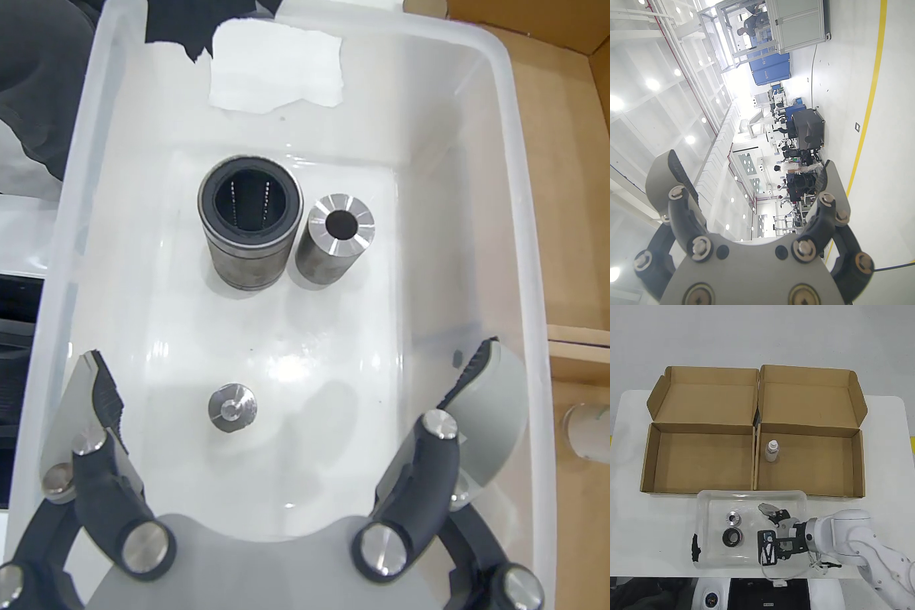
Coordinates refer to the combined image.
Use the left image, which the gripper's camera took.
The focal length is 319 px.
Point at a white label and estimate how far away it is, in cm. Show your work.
Location: (275, 70)
Edges: (210, 63), (341, 70)
Span in pixels = sqrt((341 - 210)^2 + (70 - 63)^2) = 131 px
Real span ≈ 7.3 cm
Distance from the camera = focal length * real span / span in pixels = 319 * 7.3 / 131 = 17.8 cm
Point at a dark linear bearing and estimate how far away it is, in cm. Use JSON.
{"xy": [250, 219], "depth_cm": 18.5}
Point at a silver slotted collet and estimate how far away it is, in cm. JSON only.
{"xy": [334, 238], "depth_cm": 17.5}
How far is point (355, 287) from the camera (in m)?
0.226
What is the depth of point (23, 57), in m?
0.344
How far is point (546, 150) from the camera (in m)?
0.256
